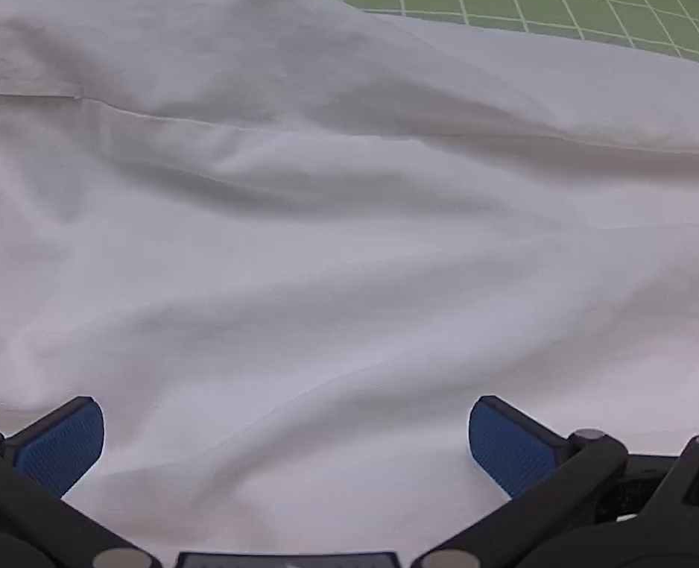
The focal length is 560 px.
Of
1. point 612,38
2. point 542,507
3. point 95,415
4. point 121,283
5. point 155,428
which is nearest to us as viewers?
point 542,507

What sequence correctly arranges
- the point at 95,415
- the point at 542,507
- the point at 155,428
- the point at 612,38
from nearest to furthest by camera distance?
the point at 542,507
the point at 95,415
the point at 155,428
the point at 612,38

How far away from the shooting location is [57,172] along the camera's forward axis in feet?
0.73

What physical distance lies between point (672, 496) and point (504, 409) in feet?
0.19

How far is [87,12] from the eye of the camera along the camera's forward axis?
0.20 metres

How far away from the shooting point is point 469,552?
0.07 m

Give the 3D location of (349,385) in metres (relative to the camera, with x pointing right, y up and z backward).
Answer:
(0.000, -0.032, -0.174)

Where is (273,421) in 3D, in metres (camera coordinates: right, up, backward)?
(-0.023, -0.043, -0.167)

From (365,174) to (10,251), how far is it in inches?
6.04

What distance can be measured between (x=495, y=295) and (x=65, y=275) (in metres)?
0.17

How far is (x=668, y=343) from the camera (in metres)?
0.18

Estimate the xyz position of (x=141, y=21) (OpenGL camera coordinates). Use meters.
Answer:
(-0.086, 0.112, -0.204)

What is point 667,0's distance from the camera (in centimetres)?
35.4

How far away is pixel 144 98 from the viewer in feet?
0.68

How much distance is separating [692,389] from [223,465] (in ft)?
0.58

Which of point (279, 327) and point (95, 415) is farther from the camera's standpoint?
point (279, 327)

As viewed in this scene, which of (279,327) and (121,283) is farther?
(121,283)

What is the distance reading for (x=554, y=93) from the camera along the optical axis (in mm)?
235

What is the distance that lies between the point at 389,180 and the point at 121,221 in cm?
11.6

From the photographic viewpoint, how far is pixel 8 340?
0.18m

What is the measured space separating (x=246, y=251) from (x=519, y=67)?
0.503ft

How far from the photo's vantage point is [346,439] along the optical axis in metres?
0.17
